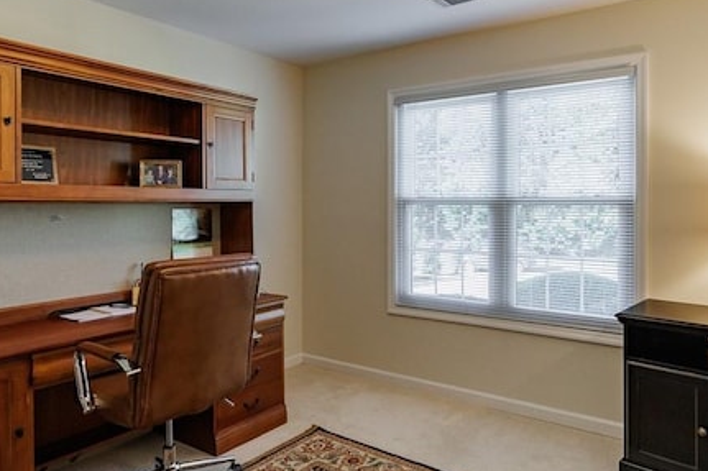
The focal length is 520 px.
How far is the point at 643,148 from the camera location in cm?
289

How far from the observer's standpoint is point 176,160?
11.2ft

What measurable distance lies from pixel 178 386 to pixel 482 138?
2.44 m

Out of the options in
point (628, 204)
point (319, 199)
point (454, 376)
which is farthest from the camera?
point (319, 199)

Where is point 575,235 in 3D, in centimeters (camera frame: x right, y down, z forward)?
(140, 0, 320)

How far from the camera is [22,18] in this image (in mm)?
2809

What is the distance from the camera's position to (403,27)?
3.43 metres

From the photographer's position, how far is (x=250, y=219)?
363 centimetres

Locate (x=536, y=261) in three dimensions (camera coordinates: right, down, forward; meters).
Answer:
(1.20, 0.17, 3.38)

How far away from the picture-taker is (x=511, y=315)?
3.49 m

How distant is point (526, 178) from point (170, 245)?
239 cm

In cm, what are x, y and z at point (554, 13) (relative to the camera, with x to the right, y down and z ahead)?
(126, -140, 312)

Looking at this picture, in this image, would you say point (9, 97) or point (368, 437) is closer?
point (9, 97)

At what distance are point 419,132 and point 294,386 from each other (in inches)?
84.4

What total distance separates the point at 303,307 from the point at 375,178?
1338 mm

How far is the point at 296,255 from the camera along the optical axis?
4.55 m

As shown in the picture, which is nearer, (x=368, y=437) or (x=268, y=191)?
(x=368, y=437)

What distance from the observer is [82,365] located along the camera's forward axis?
2314mm

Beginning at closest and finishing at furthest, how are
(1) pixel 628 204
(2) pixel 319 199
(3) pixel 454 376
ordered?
(1) pixel 628 204 < (3) pixel 454 376 < (2) pixel 319 199

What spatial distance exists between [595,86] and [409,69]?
1370 mm

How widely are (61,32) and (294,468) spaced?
2699 millimetres

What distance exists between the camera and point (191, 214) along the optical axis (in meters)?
3.68
